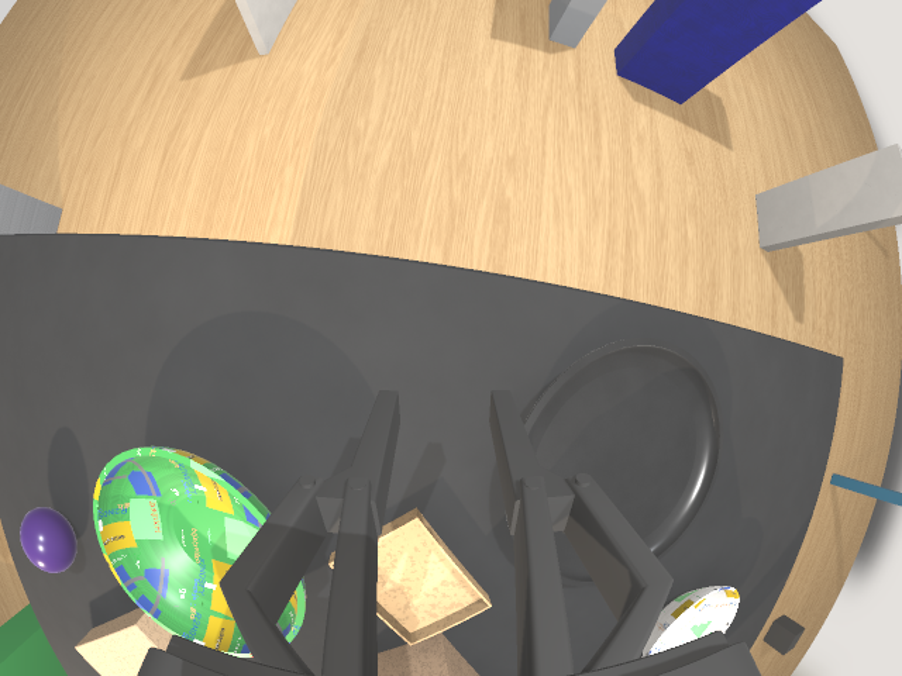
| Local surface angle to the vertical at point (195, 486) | 62° |
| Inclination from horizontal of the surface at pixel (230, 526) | 0° |
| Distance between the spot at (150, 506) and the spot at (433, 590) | 200 millimetres |
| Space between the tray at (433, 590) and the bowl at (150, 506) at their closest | 19 millimetres |
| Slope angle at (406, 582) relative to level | 0° |
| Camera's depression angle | 82° |
